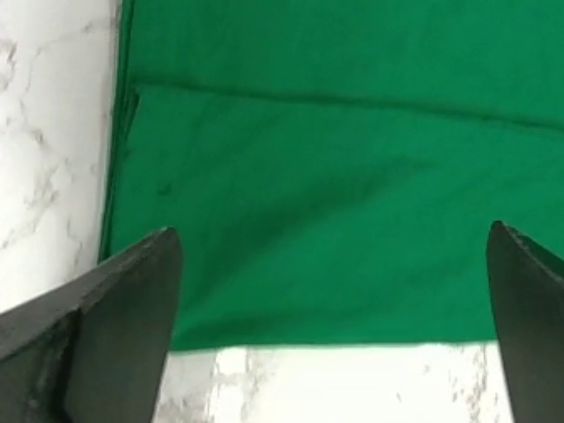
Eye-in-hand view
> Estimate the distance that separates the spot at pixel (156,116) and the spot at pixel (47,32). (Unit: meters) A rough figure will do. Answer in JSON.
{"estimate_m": 0.05}
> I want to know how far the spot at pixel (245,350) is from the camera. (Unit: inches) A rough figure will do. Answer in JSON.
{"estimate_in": 12}
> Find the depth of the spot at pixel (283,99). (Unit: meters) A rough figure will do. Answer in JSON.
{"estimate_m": 0.29}
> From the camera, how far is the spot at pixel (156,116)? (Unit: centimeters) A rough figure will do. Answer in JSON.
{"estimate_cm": 26}
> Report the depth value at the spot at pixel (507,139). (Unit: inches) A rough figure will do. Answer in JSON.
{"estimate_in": 13}
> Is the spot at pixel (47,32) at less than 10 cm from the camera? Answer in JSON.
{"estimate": false}
